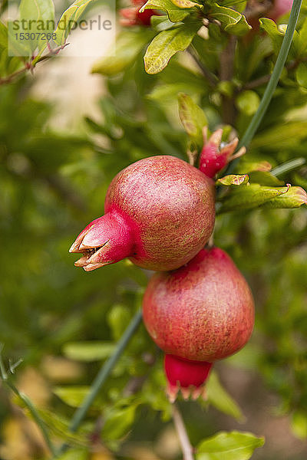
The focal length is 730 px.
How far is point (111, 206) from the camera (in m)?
0.34
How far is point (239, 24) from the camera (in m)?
0.35
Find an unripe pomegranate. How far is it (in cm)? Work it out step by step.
Position in the image: (198, 317)
Endpoints: (173, 398), (218, 248)
Size in the image = √((218 - 173)² + (398 - 248)²) = 157 px
Actual size ≈ 7.5 cm
Depth = focal length · actual size / size in the image = 730 · 7.5 / 157 = 34.9 cm
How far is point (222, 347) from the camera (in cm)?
35.0
